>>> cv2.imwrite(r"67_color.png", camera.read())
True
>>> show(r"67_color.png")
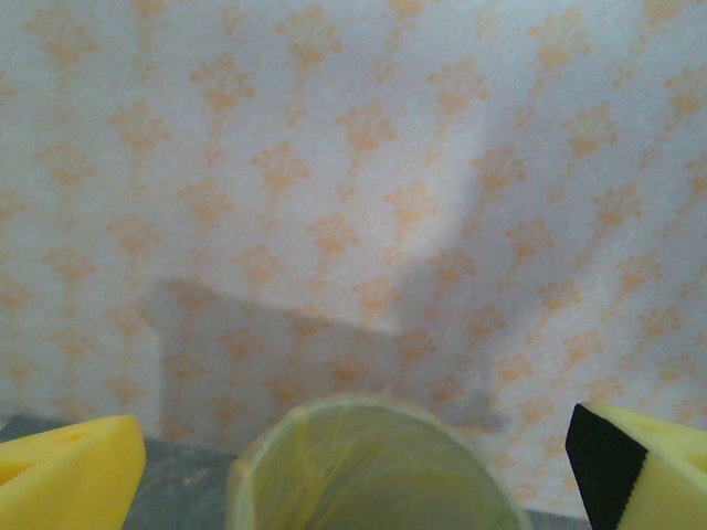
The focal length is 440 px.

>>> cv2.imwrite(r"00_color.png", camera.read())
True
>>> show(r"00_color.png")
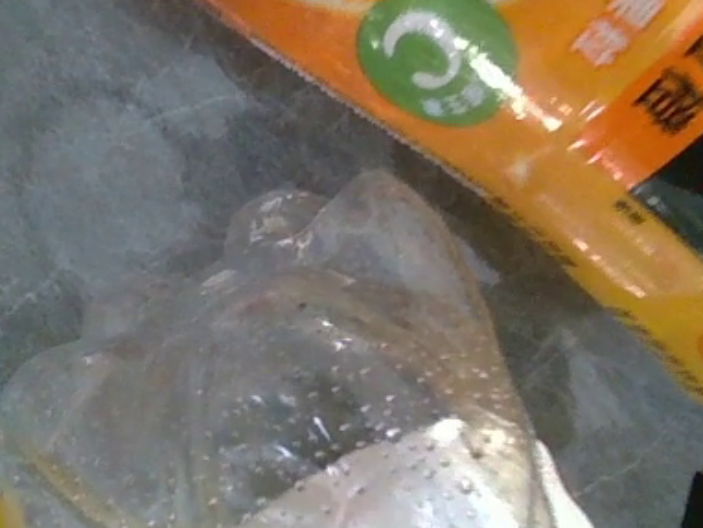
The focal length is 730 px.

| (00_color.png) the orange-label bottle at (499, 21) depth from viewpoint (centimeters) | 6.3 |
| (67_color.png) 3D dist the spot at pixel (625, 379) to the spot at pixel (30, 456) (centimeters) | 69.1 |
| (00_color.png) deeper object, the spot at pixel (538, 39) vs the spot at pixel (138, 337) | spot at pixel (138, 337) |
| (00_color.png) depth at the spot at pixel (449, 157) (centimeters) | 8.0 |
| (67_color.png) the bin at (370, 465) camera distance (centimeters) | 48.6 |
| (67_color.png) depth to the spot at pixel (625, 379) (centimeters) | 59.4 |
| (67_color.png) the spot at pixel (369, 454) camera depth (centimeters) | 48.2 |
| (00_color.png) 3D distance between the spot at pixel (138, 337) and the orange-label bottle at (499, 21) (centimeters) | 7.1 |
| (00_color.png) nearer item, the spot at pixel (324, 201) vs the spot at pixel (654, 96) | spot at pixel (654, 96) |
